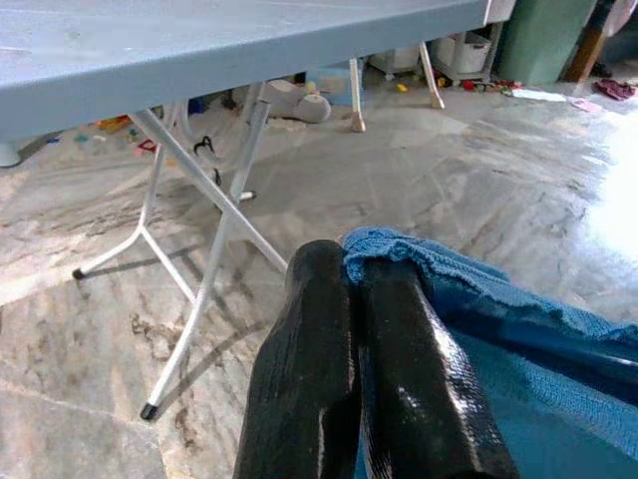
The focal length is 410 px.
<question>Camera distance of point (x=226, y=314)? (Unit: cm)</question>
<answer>104.4 centimetres.</answer>
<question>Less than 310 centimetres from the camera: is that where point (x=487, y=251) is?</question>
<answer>Yes.</answer>
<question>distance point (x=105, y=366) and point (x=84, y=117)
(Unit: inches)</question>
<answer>29.6 inches.</answer>
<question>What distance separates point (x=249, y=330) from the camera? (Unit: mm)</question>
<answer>1010 millimetres.</answer>
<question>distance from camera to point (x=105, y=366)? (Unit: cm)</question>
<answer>92.5 centimetres.</answer>
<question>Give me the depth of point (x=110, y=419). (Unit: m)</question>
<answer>0.841 metres.</answer>
